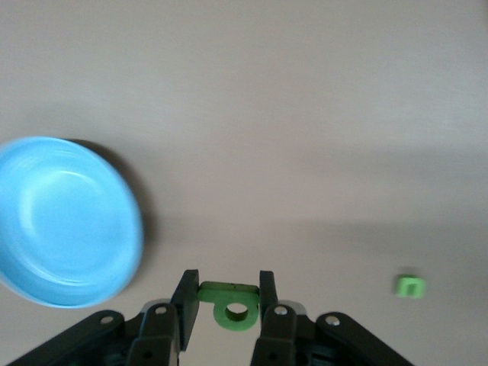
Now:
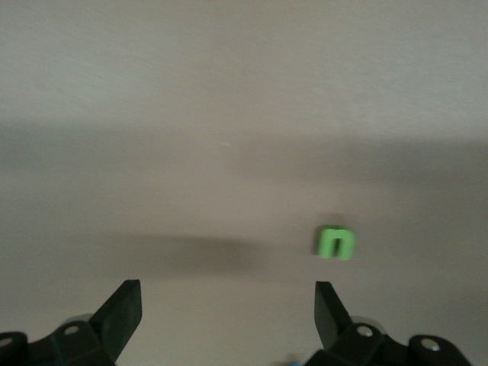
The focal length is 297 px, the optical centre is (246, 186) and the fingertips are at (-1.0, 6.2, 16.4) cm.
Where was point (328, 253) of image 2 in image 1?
[405, 293]
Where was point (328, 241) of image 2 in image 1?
[405, 285]
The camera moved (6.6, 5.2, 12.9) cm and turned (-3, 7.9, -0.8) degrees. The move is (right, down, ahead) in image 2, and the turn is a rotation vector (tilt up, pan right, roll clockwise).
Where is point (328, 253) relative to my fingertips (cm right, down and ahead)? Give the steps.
In image 1: (405, 293)
Lens distortion: small, but there's too little parallax to triangulate reliably
Depth ≈ 21.4 cm
Right of the camera = (x − centre x) × depth / focal length = (328 − 246) × 21.4 / 297 = 5.9 cm
Down from the camera = (y − centre y) × depth / focal length = (253 − 186) × 21.4 / 297 = 4.8 cm
Offset = (right, down, depth) − fingertips = (5.9, 4.8, 21.4) − (-1.0, 6.2, 16.4) = (6.9, -1.4, 5.0) cm
Is that point where the fingertips would close? no
